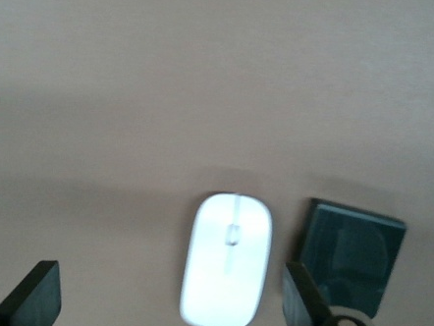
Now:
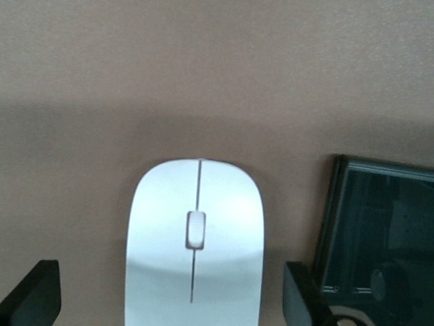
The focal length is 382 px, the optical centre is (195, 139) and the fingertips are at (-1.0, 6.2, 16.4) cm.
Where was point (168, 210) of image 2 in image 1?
[217, 222]
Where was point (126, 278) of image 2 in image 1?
[189, 258]
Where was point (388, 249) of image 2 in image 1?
[332, 269]
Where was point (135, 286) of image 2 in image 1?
[193, 263]
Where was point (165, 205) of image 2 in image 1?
[216, 219]
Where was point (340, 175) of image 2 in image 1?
[312, 211]
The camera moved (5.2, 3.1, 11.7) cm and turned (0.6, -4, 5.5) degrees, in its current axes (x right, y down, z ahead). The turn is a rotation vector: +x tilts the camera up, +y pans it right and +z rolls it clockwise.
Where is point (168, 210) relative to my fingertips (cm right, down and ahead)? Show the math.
In image 1: (217, 222)
Lens distortion: small
With the camera's turn undone = (217, 222) rotated by (-0.6, 4, -5.5) degrees = (252, 223)
Parallax in x = 252 - 168 = 84 px
Pixels from centre = 252 - 195 = 57 px
Depth = (focal length · move right - pixels from centre · move ahead) / parallax = (382 · 5.2 - 57 · 11.7) / 84 = (1986.4 - 666.9) / 84 = 1319.5 / 84 = 15.7 cm
Right of the camera = (x - centre x) · depth / focal length = (168 - 195) · 15.7 / 382 = -1.1 cm
Down from the camera = (y - centre y) · depth / focal length = (210 - 139) · 15.7 / 382 = 2.9 cm
Offset = (right, down, depth) - fingertips = (-1.1, 2.9, 15.7) - (-1.0, 6.2, 16.4) = (-0.1, -3.3, -0.7) cm
Is that point where the fingertips would close? no
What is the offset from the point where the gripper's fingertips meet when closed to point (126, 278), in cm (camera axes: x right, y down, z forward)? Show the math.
In image 1: (189, 258)
Lens distortion: small
With the camera's turn undone = (189, 258) rotated by (-0.6, 4, -5.5) degrees = (227, 261)
Parallax in x = 227 - 126 = 101 px
Pixels from centre = 227 - 195 = 32 px
Depth = (focal length · move right - pixels from centre · move ahead) / parallax = (382 · 5.2 - 32 · 11.7) / 101 = (1986.4 - 374.4) / 101 = 1612 / 101 = 16.0 cm
Right of the camera = (x - centre x) · depth / focal length = (126 - 195) · 16.0 / 382 = -2.9 cm
Down from the camera = (y - centre y) · depth / focal length = (278 - 139) · 16.0 / 382 = 5.8 cm
Offset = (right, down, depth) - fingertips = (-2.9, 5.8, 16.0) - (-1.0, 6.2, 16.4) = (-1.9, -0.4, -0.4) cm
Is that point where the fingertips would close? yes
